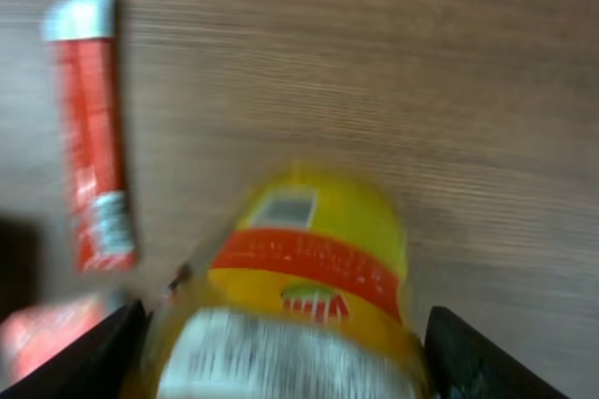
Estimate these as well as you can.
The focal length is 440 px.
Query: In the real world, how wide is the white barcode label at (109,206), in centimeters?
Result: 1.7
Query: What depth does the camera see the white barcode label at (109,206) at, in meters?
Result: 0.232
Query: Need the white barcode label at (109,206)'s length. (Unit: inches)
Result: 1.3
